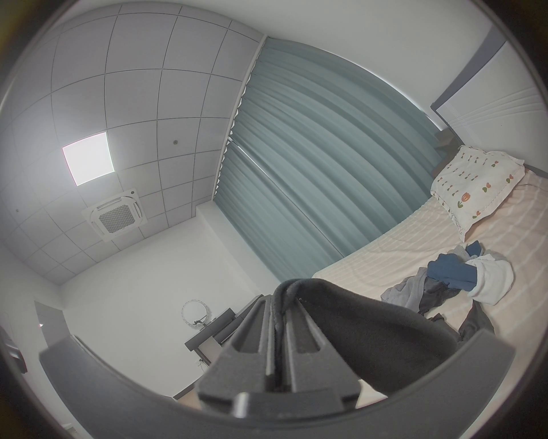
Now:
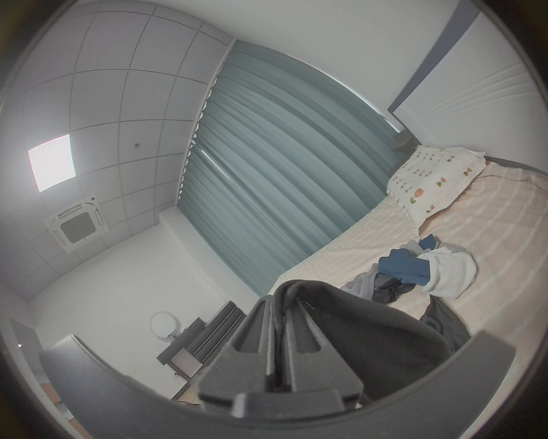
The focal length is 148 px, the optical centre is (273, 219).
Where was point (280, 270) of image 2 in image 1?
[315, 268]
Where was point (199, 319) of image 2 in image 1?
[229, 310]
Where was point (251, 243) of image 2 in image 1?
[286, 240]
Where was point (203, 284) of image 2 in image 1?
[235, 277]
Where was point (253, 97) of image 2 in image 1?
[290, 92]
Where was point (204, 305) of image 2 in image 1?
[235, 296]
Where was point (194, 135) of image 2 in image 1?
[231, 132]
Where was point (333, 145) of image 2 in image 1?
[375, 142]
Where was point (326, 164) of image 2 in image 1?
[367, 161]
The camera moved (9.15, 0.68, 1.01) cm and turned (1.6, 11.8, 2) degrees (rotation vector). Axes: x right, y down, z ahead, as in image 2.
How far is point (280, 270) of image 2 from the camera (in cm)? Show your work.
Same point in image 1: (315, 268)
Lens distortion: small
Without the rotation = (315, 268) rotated by (-1.6, -11.8, -2) degrees = (285, 270)
Disparity in x = 285 - 280 = 5 px, too small to triangulate
Depth: about 226.0 cm
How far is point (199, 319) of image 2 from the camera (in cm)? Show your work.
Same point in image 1: (229, 310)
Lens distortion: too large to triangulate
Depth: about 203.6 cm
